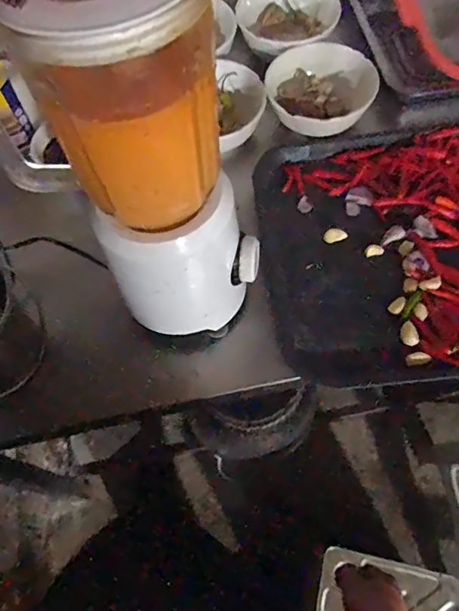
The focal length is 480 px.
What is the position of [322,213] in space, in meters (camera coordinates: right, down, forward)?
(0.120, -0.119, 0.616)

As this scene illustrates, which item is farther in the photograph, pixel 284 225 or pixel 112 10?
pixel 284 225

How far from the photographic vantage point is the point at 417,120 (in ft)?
2.23

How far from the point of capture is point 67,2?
0.773 feet

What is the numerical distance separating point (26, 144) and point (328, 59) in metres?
0.50

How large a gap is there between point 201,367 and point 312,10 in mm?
617

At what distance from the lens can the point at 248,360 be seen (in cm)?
55.2

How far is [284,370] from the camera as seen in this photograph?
546mm

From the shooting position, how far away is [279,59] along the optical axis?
678 millimetres

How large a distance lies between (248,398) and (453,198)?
0.36 meters

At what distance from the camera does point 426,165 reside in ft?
2.07

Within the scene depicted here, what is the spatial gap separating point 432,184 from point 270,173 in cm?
20.9

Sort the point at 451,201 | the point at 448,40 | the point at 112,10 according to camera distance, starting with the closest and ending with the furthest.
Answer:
the point at 112,10
the point at 451,201
the point at 448,40

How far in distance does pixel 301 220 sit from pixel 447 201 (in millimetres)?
182

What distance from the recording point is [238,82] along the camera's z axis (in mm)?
687

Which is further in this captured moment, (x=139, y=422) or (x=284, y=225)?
(x=284, y=225)

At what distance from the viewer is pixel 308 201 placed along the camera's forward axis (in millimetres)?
625

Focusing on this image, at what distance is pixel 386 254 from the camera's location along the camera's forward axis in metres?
0.58

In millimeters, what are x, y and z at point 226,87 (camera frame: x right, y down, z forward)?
(-5, -315, 690)

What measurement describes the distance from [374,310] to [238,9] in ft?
1.77

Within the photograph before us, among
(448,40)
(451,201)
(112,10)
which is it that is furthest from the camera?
(448,40)

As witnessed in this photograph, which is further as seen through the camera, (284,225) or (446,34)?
(446,34)

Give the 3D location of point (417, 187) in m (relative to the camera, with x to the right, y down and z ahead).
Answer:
(0.241, -0.151, 0.611)
